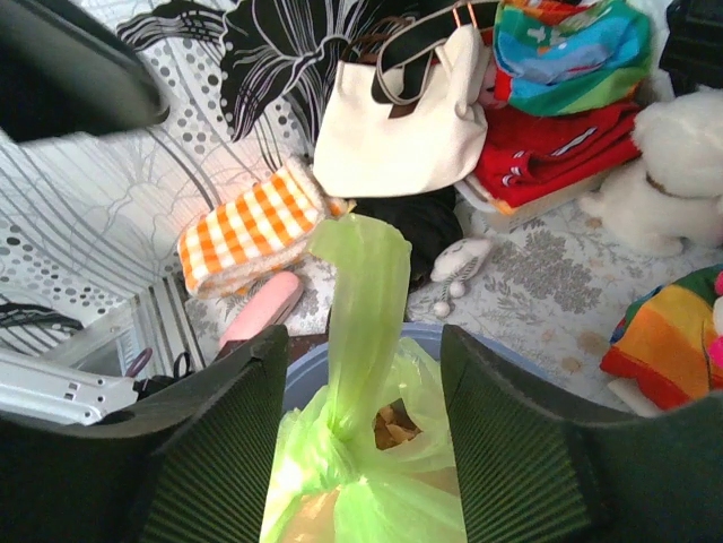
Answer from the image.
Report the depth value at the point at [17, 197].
~61 cm

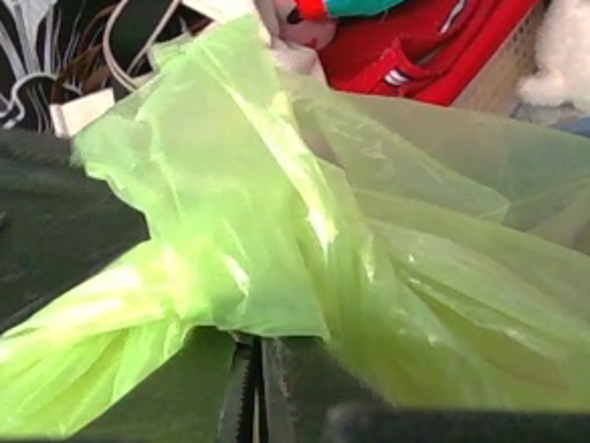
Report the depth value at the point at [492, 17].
~58 cm

